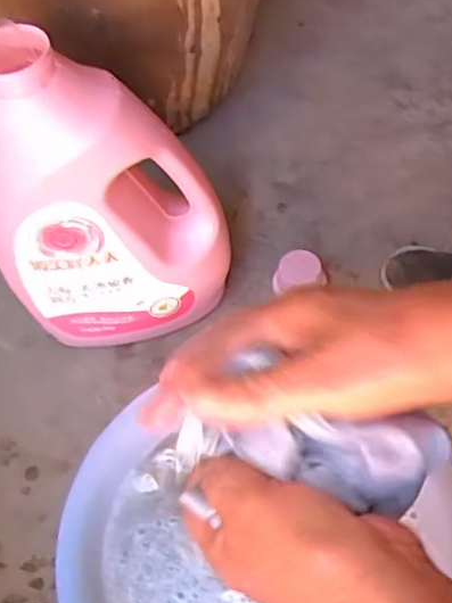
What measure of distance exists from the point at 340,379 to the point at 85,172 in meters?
0.356

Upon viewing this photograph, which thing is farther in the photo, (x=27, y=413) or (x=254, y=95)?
(x=254, y=95)

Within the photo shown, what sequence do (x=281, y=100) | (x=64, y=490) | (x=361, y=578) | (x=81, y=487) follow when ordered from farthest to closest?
1. (x=281, y=100)
2. (x=64, y=490)
3. (x=81, y=487)
4. (x=361, y=578)

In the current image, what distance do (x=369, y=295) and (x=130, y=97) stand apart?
35.1 cm

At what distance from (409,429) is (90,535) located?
384 millimetres

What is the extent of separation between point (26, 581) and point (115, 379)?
0.718 ft

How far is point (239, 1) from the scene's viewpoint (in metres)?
0.793

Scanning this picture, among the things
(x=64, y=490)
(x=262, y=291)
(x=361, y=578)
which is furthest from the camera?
(x=262, y=291)

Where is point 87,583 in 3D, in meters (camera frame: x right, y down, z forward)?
(-0.116, 0.235, 0.560)

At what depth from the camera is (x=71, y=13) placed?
65.4 centimetres

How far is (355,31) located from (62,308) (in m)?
0.623

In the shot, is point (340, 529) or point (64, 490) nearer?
point (340, 529)

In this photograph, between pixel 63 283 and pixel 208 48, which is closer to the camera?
pixel 63 283

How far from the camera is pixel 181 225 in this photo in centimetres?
67.9

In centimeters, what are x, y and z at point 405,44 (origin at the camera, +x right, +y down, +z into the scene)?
(26.2, -37.4, 98.5)

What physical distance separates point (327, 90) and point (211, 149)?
201mm

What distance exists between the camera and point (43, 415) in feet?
2.384

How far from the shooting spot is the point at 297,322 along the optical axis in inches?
11.21

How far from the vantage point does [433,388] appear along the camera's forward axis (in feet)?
0.875

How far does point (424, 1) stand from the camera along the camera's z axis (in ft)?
3.357

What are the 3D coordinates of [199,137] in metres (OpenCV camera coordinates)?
(-0.034, -0.217, 0.900)

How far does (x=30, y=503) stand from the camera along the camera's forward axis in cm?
67.1

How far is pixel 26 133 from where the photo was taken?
0.521m
